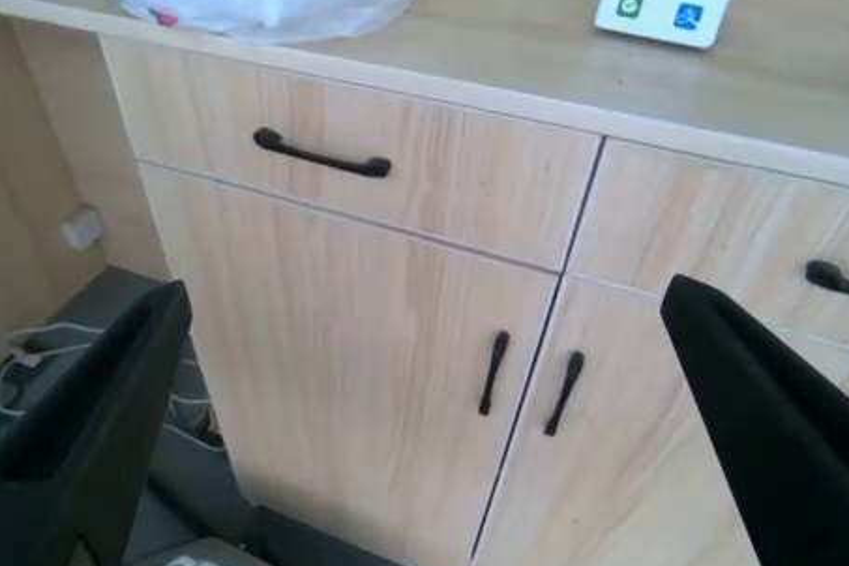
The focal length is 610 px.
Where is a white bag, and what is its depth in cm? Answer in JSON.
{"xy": [268, 15], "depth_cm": 38.0}
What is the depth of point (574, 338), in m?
0.52
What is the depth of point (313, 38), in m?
0.43
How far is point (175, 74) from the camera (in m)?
0.49
